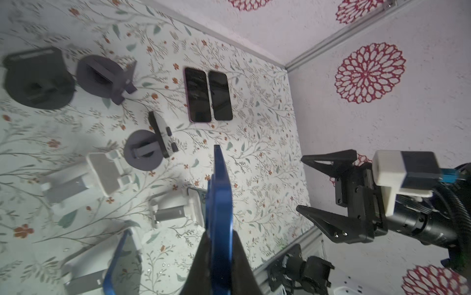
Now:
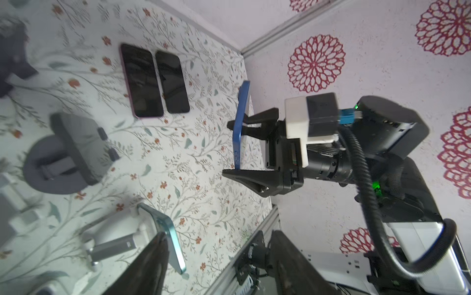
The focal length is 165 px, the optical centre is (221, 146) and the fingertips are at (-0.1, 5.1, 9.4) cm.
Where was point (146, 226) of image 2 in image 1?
[193, 200]
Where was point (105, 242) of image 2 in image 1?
[164, 208]
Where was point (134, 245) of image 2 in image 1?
[184, 213]
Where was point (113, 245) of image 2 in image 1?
[169, 211]
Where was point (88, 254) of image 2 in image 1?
[153, 214]
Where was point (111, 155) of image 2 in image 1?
[173, 147]
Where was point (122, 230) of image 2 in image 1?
[176, 203]
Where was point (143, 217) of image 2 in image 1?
[191, 194]
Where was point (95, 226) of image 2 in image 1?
[158, 197]
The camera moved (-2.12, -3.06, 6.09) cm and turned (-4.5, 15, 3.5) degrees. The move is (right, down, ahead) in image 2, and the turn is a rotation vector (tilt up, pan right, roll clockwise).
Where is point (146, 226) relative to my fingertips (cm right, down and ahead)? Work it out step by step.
Match in image 1: (193, 200)
Lens distortion: small
With the camera's turn undone = (193, 200) rotated by (4.5, -15, -3.5) degrees = (150, 193)
Shift in y = 193 - 226 = -33 px
Pixels from centre = 193 - 146 = 47 px
Depth = (focal length · move down - pixels from centre · move ahead) / shift = (165 · (-3.06) - 47 · 6.09) / (-33) = (-504.9 - 286.23) / (-33) = -791.13 / (-33) = 24.0 cm
Right of the camera ≈ -10.8 cm
Down from the camera ≈ 10.9 cm
From the fingertips = (right, down, depth) - fingertips = (-10.8, 10.9, 24.0) - (-0.1, 5.1, 9.4) = (-10.7, 5.8, 14.6) cm
Would closing now pinch that exact spot? no
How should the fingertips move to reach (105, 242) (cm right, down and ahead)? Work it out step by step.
Match in image 1: (164, 208)
Lens distortion: small
With the camera's turn undone = (164, 208) rotated by (4.5, -15, -3.5) degrees = (116, 206)
Shift in y = 206 - 242 = -36 px
Pixels from centre = 206 - 146 = 60 px
Depth = (focal length · move down - pixels from centre · move ahead) / shift = (165 · (-3.06) - 60 · 6.09) / (-36) = (-504.9 - 365.4) / (-36) = -870.3 / (-36) = 24.2 cm
Right of the camera ≈ -17.0 cm
Down from the camera ≈ 13.2 cm
From the fingertips = (right, down, depth) - fingertips = (-17.0, 13.2, 24.2) - (-0.1, 5.1, 9.4) = (-16.9, 8.1, 14.8) cm
Would closing now pinch that exact spot? no
